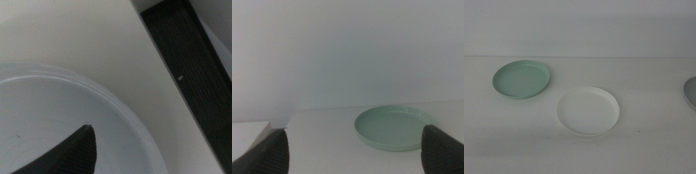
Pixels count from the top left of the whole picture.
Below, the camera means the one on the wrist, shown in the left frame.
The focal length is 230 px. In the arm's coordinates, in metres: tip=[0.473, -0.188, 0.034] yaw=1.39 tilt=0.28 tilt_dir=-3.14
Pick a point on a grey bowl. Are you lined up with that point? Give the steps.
Grey bowl: at (41, 114)
Going straight down, the gripper lands at: (162, 124)
Error right in the picture: about -0.089 m
Error up in the picture: about 0.007 m
Picture right, in the arm's axes = (cos(yaw), sin(yaw)) = (cos(1.39), sin(1.39)) = (0.180, 0.984)
Picture up, in the arm's axes = (-sin(yaw), cos(yaw)) = (-0.984, 0.180)
Move = error right * picture right + error up * picture up = -0.089 * (0.180, 0.984) + 0.007 * (-0.984, 0.180) = (-0.023, -0.086) m
Target = tip + move = (0.473, -0.188) + (-0.023, -0.086) = (0.450, -0.274) m
Distance to move = sqrt((-0.023)^2 + (-0.086)^2) = 0.089 m
Lined up (within 0.02 m)? 0.089 >= 0.02, so no
